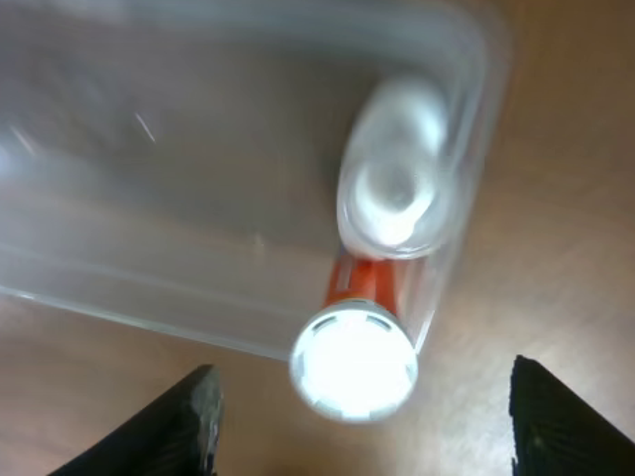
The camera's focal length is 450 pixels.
- the container @ <135, 108> lateral displacement: left: 126 mm
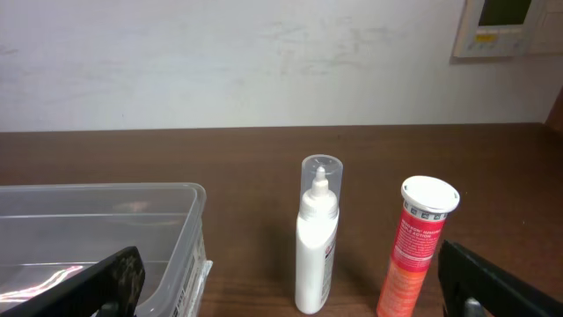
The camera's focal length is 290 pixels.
- the container @ <69, 224> lateral displacement: left: 210 mm
